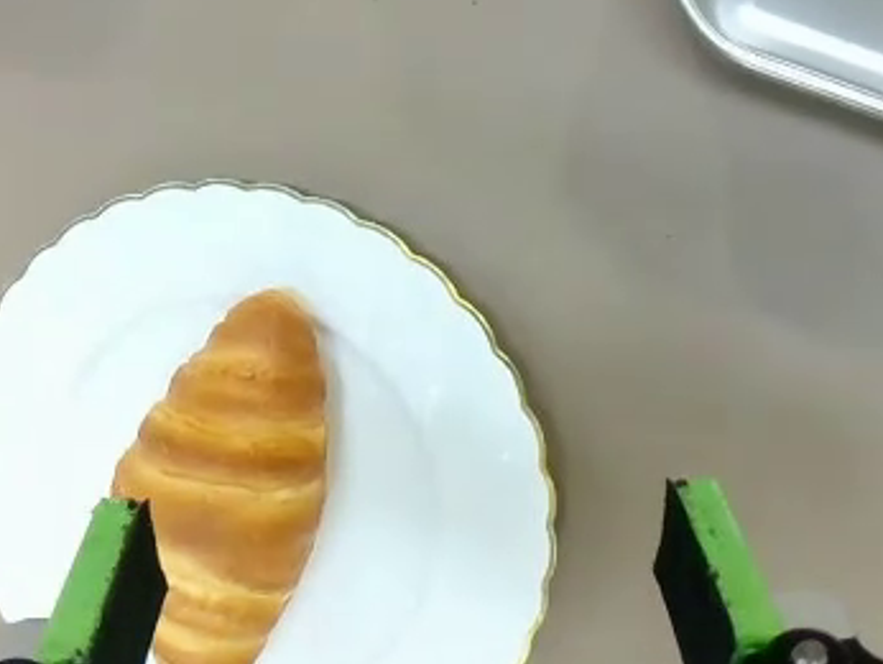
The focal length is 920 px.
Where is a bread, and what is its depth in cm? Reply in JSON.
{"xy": [225, 489], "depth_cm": 27.4}
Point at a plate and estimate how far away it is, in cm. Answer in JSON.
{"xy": [412, 443], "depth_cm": 28.0}
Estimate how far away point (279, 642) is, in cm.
29.9
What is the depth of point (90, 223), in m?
0.305
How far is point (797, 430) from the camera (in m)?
0.258
